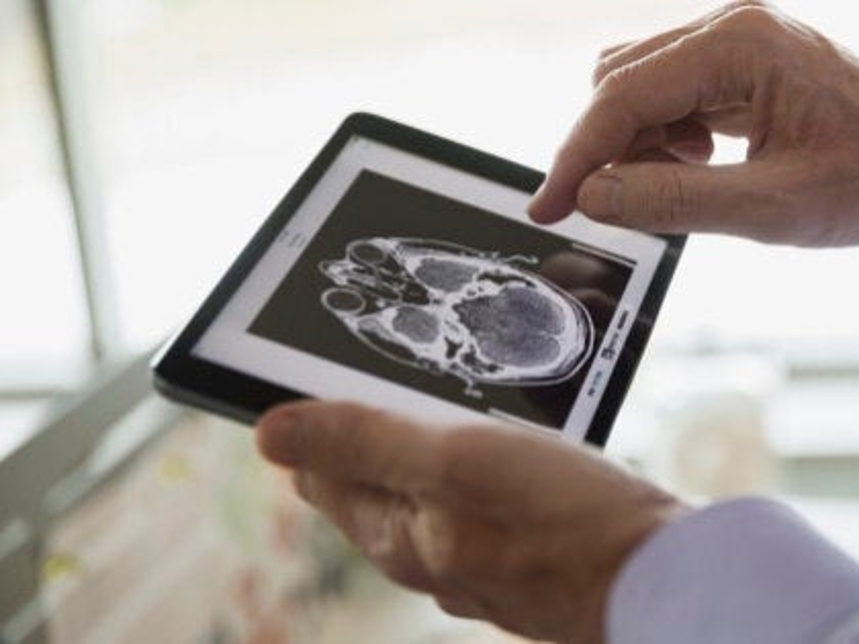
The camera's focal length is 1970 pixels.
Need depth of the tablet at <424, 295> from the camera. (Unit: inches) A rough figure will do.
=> Close to 29 inches.
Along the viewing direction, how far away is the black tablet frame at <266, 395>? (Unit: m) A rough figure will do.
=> The camera is 0.67 metres from the black tablet frame at <266, 395>.
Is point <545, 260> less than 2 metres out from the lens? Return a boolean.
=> true
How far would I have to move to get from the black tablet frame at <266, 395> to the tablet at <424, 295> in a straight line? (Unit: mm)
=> roughly 85 millimetres
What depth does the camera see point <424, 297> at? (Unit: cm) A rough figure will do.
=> Around 73 centimetres.
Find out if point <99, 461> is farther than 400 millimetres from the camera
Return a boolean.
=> true
